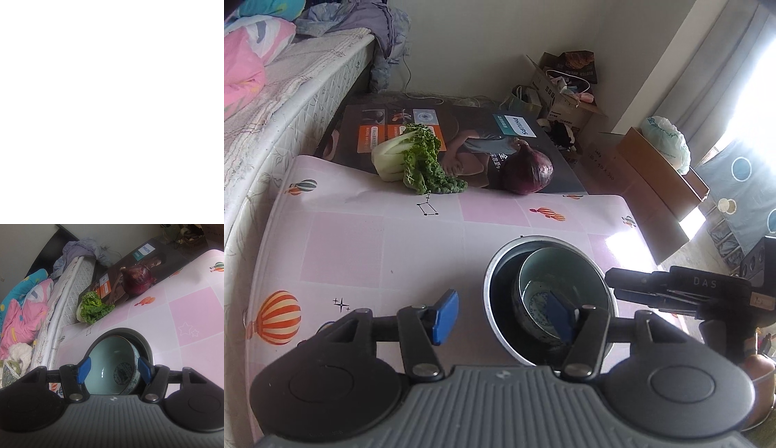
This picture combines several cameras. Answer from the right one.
Operator: Which is nearest the camera out of the pink tablecloth at column 362, row 248 and the red onion at column 528, row 171? Tell me briefly.
Robot: It's the pink tablecloth.
Operator: Do you know how wide the red onion at column 528, row 171 is? Tell me briefly.
Robot: My estimate is 9.1 cm.
Operator: For this image, determine the depth of the flat printed box at column 465, row 127. Tell me briefly.
Robot: I'd say 58.7 cm.
